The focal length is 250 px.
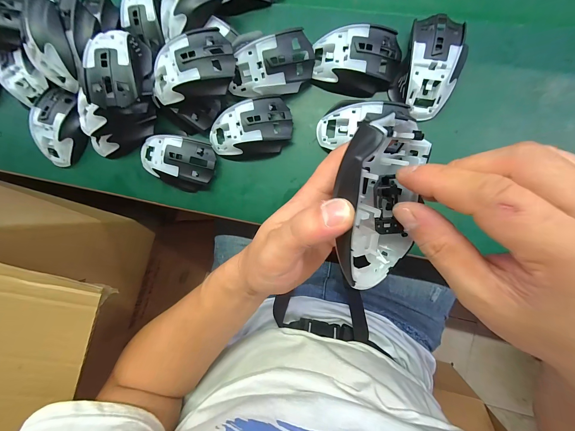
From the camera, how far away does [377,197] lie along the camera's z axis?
0.184 metres

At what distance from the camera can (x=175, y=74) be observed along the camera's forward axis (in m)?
0.298

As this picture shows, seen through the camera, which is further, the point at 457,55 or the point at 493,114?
the point at 493,114

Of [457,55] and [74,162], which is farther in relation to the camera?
[74,162]

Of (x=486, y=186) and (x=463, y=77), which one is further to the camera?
(x=463, y=77)

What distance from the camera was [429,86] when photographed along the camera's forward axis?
301 millimetres

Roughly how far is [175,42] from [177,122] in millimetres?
99

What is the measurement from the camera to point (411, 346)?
0.385 metres

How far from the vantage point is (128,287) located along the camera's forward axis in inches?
21.60

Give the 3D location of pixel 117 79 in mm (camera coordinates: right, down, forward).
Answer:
(-202, -161, 301)

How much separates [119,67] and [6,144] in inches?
11.69

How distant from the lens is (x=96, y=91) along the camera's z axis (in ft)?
0.997

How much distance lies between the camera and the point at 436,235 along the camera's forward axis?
14.7cm

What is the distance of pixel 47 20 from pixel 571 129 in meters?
0.639

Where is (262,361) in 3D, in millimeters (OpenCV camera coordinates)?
(-31, 180, 315)

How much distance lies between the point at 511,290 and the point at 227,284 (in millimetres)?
202

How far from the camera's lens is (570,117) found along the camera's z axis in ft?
0.989

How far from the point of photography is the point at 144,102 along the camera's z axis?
1.126 feet

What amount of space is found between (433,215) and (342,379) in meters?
0.229

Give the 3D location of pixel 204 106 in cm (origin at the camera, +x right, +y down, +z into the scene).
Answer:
(-11.2, -14.7, 34.3)

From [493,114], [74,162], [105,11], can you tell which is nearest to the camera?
[493,114]

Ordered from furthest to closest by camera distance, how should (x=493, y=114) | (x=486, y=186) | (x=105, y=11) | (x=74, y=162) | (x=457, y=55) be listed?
(x=74, y=162) > (x=105, y=11) > (x=493, y=114) > (x=457, y=55) > (x=486, y=186)

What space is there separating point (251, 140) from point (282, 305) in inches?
9.55
